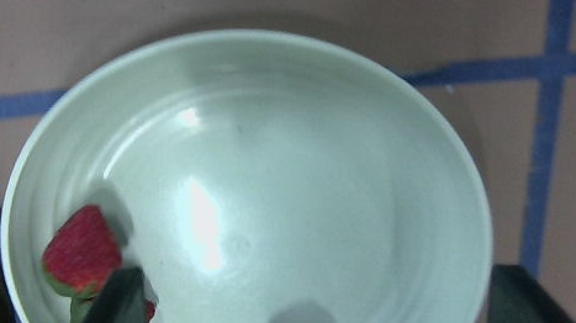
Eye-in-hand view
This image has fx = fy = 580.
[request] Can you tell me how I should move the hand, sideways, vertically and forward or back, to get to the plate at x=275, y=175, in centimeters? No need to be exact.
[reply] Go 1 centimeter to the left, 1 centimeter up and 8 centimeters forward.
